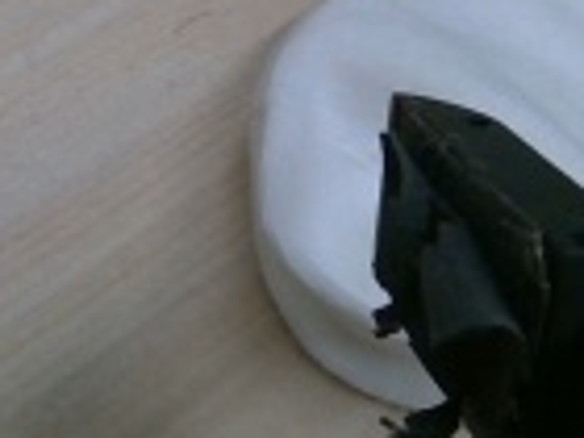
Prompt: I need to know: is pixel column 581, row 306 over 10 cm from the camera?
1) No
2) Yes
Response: 1

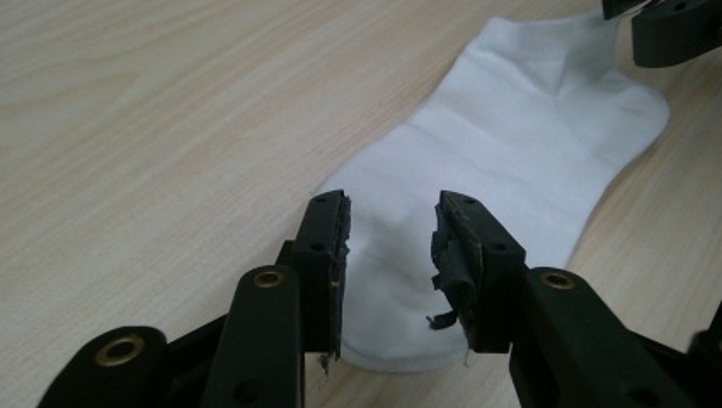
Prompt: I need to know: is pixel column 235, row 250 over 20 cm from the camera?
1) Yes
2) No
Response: 2

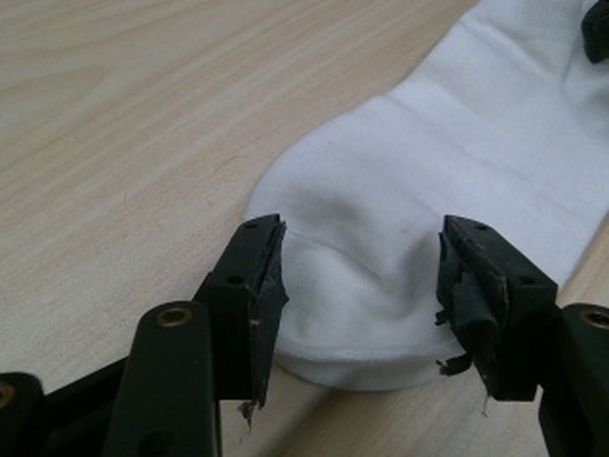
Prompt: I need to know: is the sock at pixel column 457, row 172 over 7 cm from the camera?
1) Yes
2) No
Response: 1

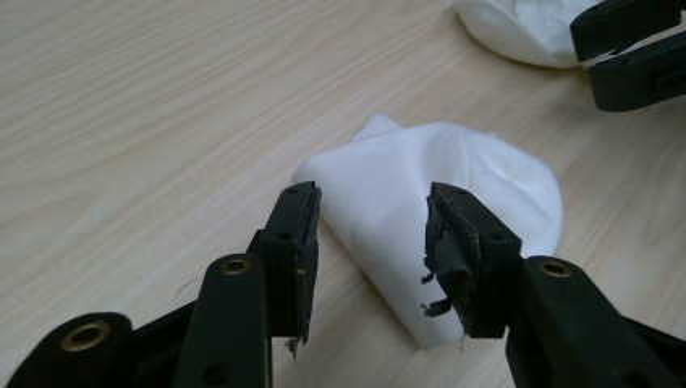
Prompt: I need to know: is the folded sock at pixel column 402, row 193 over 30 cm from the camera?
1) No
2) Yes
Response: 1

